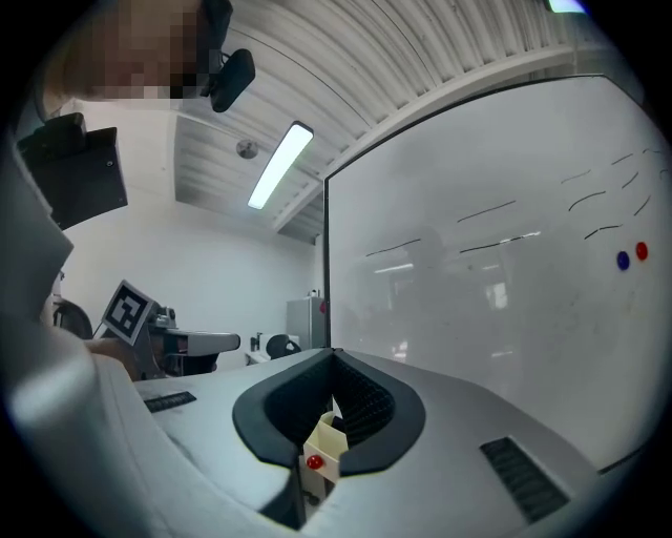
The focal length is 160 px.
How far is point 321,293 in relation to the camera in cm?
305.0

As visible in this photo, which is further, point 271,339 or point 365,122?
point 365,122

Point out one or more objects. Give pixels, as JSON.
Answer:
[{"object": "box", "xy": [327, 436]}]

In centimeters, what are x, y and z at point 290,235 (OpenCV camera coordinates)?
(-97.4, -65.3, 316.3)

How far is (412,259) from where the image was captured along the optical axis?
0.30m

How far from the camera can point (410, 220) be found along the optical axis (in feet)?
1.06

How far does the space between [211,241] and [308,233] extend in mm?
1936

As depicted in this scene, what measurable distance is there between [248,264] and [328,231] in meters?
2.45

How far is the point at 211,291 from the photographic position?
77.82 inches

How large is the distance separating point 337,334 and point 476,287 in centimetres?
31.9

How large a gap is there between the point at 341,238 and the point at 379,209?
0.436 ft

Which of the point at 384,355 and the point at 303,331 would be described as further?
the point at 303,331

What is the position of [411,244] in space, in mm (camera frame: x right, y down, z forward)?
(153, -49, 312)

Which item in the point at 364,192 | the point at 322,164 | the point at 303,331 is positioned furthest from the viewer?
the point at 303,331

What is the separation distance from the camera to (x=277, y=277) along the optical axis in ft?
9.08

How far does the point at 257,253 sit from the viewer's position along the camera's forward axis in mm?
2613

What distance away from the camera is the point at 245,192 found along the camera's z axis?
2139 millimetres

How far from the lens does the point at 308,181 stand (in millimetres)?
2125
